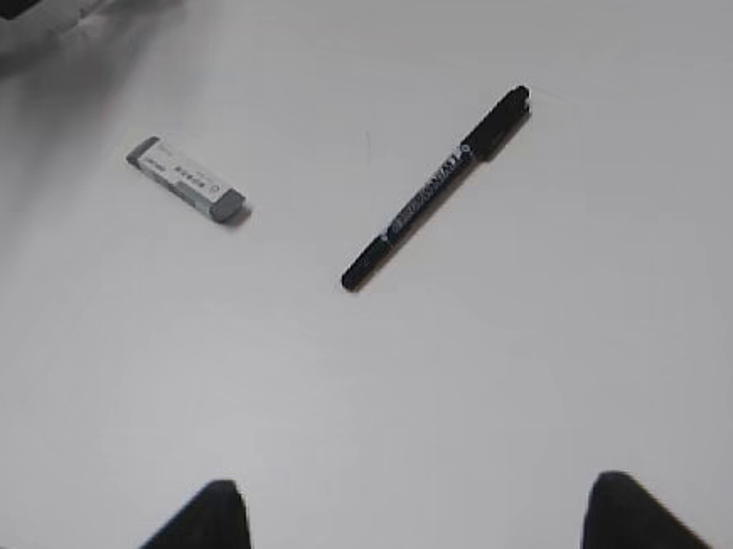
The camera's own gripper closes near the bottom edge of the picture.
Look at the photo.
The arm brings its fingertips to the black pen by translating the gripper 34 mm right, 7 mm up and 298 mm forward.
